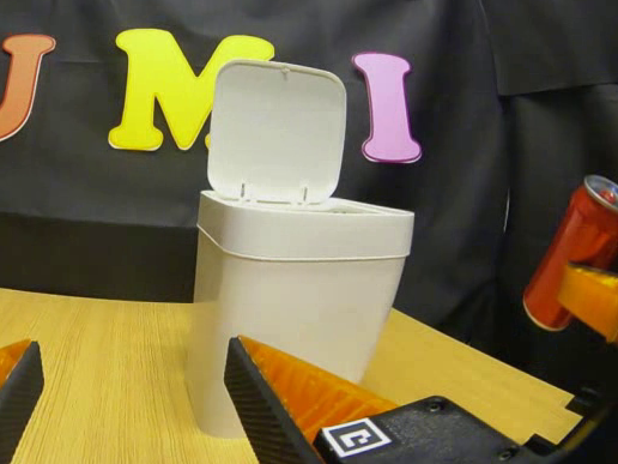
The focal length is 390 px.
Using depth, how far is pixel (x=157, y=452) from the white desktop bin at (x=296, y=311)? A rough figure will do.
183mm.
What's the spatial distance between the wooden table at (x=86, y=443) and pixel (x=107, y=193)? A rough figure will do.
520mm.
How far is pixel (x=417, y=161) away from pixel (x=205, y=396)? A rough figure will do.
771mm.
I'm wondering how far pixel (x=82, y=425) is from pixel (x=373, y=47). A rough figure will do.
936mm.
